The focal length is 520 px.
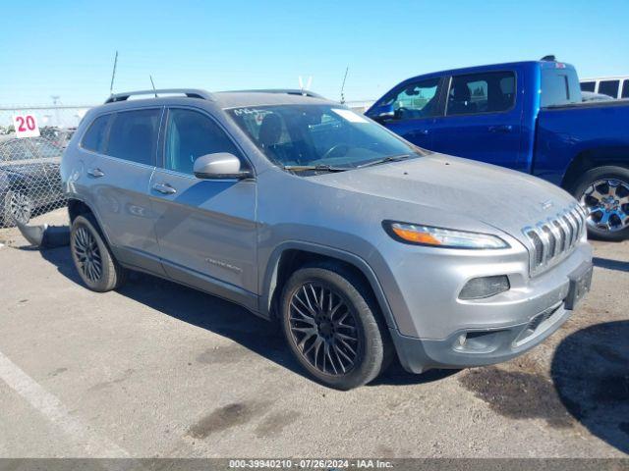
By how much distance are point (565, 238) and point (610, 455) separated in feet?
3.86

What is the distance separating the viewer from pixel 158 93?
442 cm

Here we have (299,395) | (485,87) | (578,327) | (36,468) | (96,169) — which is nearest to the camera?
(36,468)

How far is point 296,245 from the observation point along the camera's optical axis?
307cm

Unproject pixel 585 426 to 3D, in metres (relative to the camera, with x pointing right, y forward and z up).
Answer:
(1.39, 2.69, -0.98)

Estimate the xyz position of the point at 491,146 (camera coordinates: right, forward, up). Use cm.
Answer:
(208, 614, 104)

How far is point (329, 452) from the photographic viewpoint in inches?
104

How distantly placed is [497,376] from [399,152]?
1792mm

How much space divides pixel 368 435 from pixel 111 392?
66.2 inches

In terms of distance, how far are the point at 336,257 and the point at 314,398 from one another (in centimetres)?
89

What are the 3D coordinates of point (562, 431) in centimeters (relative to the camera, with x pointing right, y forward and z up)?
(127, 267, -100)

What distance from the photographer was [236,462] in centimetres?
261

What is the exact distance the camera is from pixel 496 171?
371 cm

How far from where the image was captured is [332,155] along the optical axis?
12.1ft

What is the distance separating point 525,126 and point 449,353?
3998 millimetres

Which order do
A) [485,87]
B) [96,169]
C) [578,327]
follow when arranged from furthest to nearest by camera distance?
[485,87] → [96,169] → [578,327]

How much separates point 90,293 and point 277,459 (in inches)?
131

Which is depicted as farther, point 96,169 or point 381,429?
point 96,169

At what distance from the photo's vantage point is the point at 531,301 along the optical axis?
2639mm

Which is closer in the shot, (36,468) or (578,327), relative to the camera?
(36,468)

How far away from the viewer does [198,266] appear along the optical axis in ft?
12.5

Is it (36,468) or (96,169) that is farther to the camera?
(96,169)

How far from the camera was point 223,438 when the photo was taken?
2.80 metres
